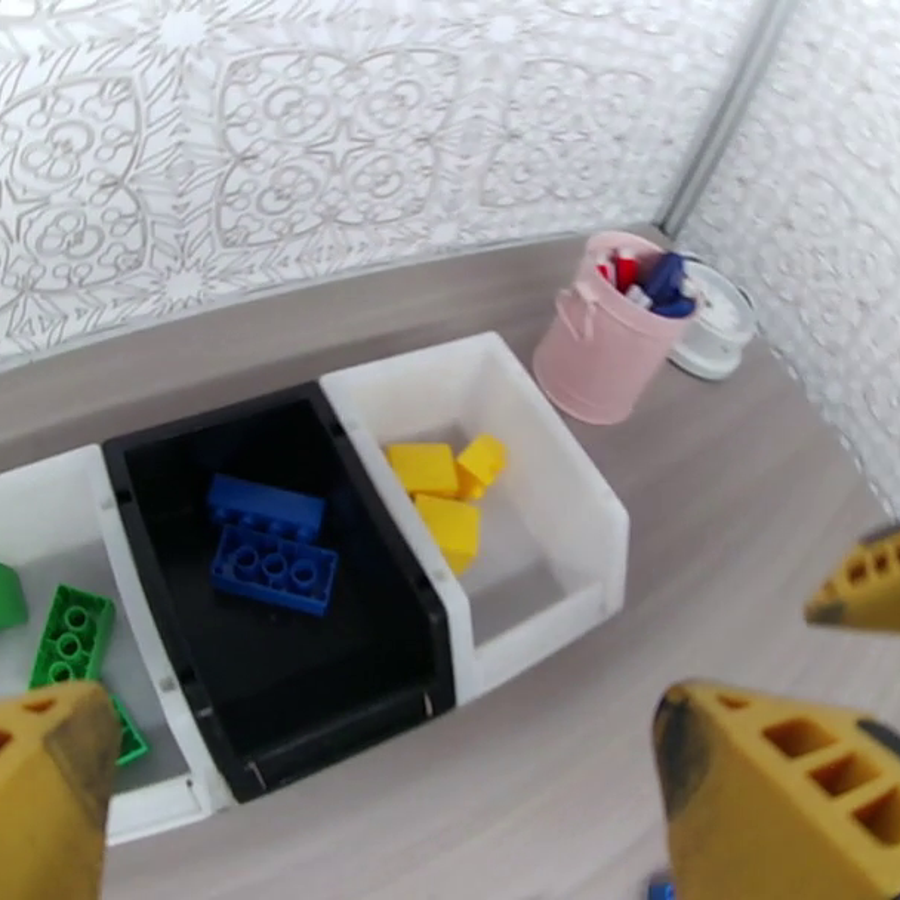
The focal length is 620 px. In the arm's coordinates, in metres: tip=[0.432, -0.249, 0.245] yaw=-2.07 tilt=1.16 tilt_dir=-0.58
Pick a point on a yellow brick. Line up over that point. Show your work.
Yellow brick: at (425, 467)
Spot straight below the gripper: (292, 805)
Gap right in the picture ~ 0.065 m
Gap up in the picture ~ 0.194 m
Picture right, in the arm's axes = (cos(yaw), sin(yaw)) = (cos(-2.07), sin(-2.07)) = (-0.479, -0.878)
Picture up, in the arm's axes = (-sin(yaw), cos(yaw)) = (0.878, -0.479)
Move = gap right * picture right + gap up * picture up = 0.065 * (-0.479, -0.878) + 0.194 * (0.878, -0.479) = (0.139, -0.150) m
Goal = tip + move = (0.432, -0.249) + (0.139, -0.150) = (0.571, -0.399) m
Distance to move = sqrt(0.139**2 + (-0.150)**2) = 0.205 m
Lined up before the move (within 0.02 m)? 0.205 >= 0.02, so no
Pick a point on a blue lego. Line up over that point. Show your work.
Blue lego: at (261, 567)
Spot straight below the gripper: (292, 805)
Gap right in the picture ~ -0.024 m
Gap up in the picture ~ 0.127 m
Picture right, in the arm's axes = (cos(yaw), sin(yaw)) = (cos(-2.07), sin(-2.07)) = (-0.479, -0.878)
Picture up, in the arm's axes = (-sin(yaw), cos(yaw)) = (0.878, -0.479)
Move = gap right * picture right + gap up * picture up = -0.024 * (-0.479, -0.878) + 0.127 * (0.878, -0.479) = (0.123, -0.040) m
Goal = tip + move = (0.432, -0.249) + (0.123, -0.040) = (0.555, -0.289) m
Distance to move = sqrt(0.123**2 + (-0.040)**2) = 0.129 m
Lined up before the move (within 0.02 m)? 0.129 >= 0.02, so no
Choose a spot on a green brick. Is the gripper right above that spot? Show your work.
Green brick: at (76, 635)
Spot straight below the gripper: (292, 805)
Gap right in the picture ~ -0.119 m
Gap up in the picture ~ 0.072 m
Picture right, in the arm's axes = (cos(yaw), sin(yaw)) = (cos(-2.07), sin(-2.07)) = (-0.479, -0.878)
Picture up, in the arm's axes = (-sin(yaw), cos(yaw)) = (0.878, -0.479)
Move = gap right * picture right + gap up * picture up = -0.119 * (-0.479, -0.878) + 0.072 * (0.878, -0.479) = (0.120, 0.070) m
Goal = tip + move = (0.432, -0.249) + (0.120, 0.070) = (0.552, -0.179) m
Distance to move = sqrt(0.120**2 + 0.070**2) = 0.139 m
Lined up (within 0.02 m)? 0.139 >= 0.02, so no
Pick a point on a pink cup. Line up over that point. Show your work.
Pink cup: at (601, 351)
Spot straight below the gripper: (292, 805)
Gap right in the picture ~ 0.185 m
Gap up in the picture ~ 0.276 m
Picture right, in the arm's axes = (cos(yaw), sin(yaw)) = (cos(-2.07), sin(-2.07)) = (-0.479, -0.878)
Picture up, in the arm's axes = (-sin(yaw), cos(yaw)) = (0.878, -0.479)
Move = gap right * picture right + gap up * picture up = 0.185 * (-0.479, -0.878) + 0.276 * (0.878, -0.479) = (0.154, -0.295) m
Goal = tip + move = (0.432, -0.249) + (0.154, -0.295) = (0.586, -0.544) m
Distance to move = sqrt(0.154**2 + (-0.295)**2) = 0.333 m
Lined up before the move (within 0.02 m)? 0.333 >= 0.02, so no
